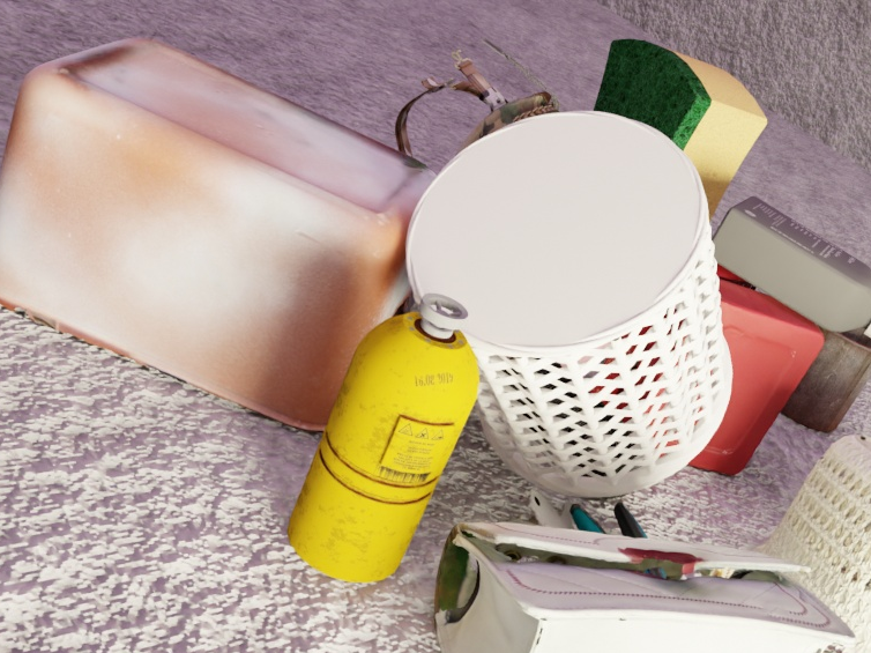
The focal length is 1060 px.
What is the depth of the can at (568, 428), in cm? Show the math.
Opposite edges: (493, 357), (610, 498)
Actual size ≈ 13.9 cm
Size in the image = √((610 - 493)² + (498 - 357)²) = 183 px
Distance = focal length × actual size / size in the image = 1060 × 13.9 / 183 = 80.5 cm
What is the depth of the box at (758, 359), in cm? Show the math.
Opposite edges: (762, 292), (733, 476)
Actual size ≈ 15.5 cm
Size in the image = √((762 - 733)² + (476 - 292)²) = 186 px
Distance = focal length × actual size / size in the image = 1060 × 15.5 / 186 = 88.3 cm
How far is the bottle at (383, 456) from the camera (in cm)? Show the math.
Opposite edges: (446, 297), (333, 578)
Actual size ≈ 16.7 cm
Size in the image = √((446 - 333)² + (578 - 297)²) = 303 px
Distance = focal length × actual size / size in the image = 1060 × 16.7 / 303 = 58.4 cm
